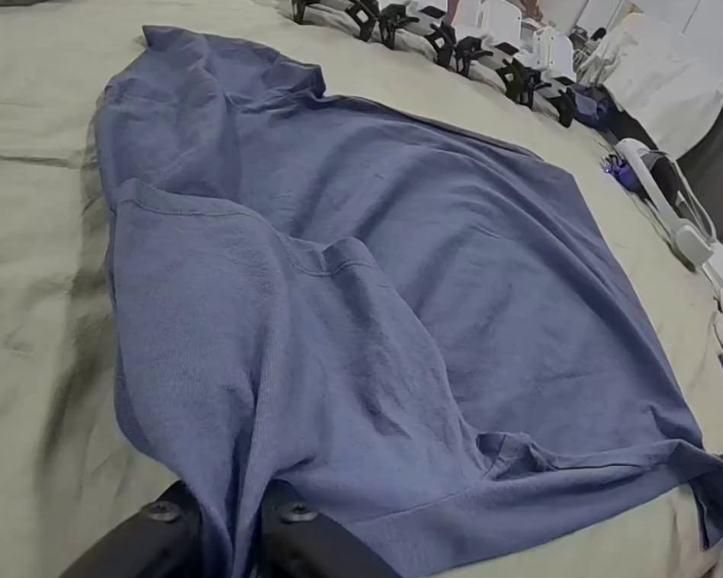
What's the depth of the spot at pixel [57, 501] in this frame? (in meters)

Around 0.122 meters.

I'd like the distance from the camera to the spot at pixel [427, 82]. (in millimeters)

Around 652 millimeters.

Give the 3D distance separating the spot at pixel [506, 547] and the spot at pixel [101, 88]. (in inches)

Around 17.5 inches.

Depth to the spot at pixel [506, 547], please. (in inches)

Around 7.5 inches.

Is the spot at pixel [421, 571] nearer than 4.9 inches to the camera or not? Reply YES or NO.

NO.

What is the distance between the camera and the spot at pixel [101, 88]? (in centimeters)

Around 30.6 centimeters.

